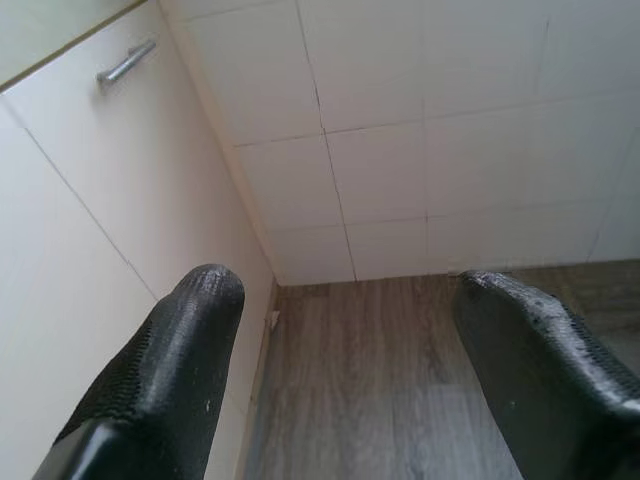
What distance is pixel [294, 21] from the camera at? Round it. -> I'd estimate 68 centimeters.
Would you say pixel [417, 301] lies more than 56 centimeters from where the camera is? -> Yes
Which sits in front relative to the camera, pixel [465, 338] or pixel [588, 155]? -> Should be pixel [465, 338].
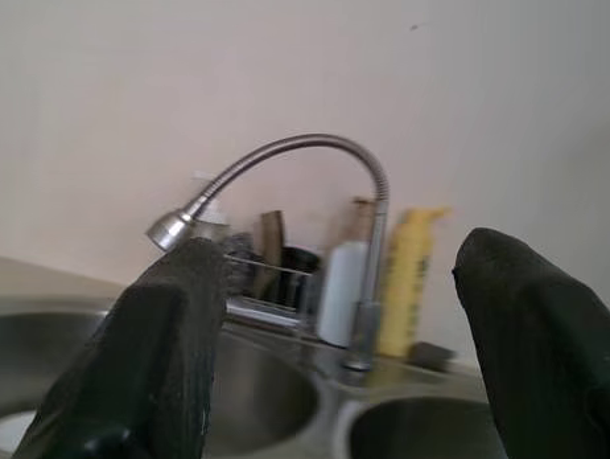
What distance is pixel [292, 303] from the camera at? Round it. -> I'd estimate 67 centimeters.
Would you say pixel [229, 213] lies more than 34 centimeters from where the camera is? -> Yes
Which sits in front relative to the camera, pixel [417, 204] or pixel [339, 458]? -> Should be pixel [339, 458].
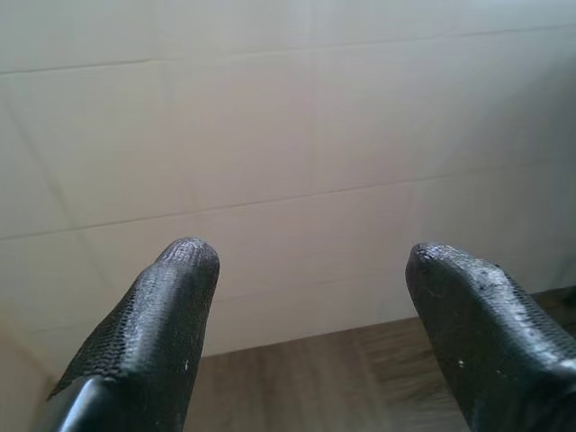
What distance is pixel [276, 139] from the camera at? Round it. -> I'd estimate 55 centimeters.
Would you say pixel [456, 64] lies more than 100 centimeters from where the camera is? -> No
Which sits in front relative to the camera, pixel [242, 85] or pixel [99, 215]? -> Should be pixel [242, 85].
